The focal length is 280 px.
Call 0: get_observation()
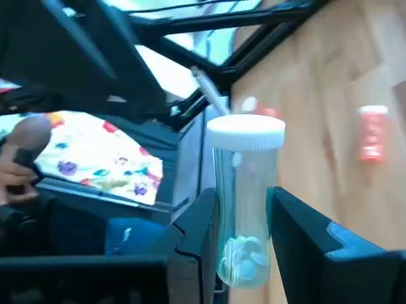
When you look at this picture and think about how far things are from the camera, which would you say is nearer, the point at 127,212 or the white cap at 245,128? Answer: The white cap at 245,128
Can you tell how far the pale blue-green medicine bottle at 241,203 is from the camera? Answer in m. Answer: About 0.093 meters
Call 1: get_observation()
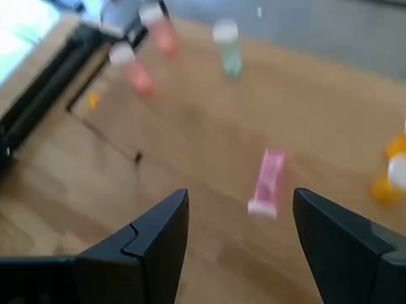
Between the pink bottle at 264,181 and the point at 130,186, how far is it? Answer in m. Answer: About 0.288 meters
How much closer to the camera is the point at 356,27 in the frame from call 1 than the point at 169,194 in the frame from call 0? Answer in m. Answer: 0.858 meters
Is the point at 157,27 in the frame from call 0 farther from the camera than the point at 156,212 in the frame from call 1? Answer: Yes
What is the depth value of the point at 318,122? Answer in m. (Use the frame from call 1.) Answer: About 0.289 meters
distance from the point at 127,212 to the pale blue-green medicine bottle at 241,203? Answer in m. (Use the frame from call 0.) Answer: About 2.089 meters
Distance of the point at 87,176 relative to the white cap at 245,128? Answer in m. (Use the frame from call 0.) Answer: About 2.092 meters
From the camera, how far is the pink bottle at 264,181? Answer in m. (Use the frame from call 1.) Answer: About 0.268 meters
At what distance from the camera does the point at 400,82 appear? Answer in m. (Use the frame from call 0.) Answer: About 0.308 meters
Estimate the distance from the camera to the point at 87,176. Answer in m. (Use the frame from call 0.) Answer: About 1.998 meters
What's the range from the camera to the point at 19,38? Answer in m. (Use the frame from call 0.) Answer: About 0.115 meters
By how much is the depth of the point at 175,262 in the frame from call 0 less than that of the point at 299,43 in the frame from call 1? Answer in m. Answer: 1.520 meters
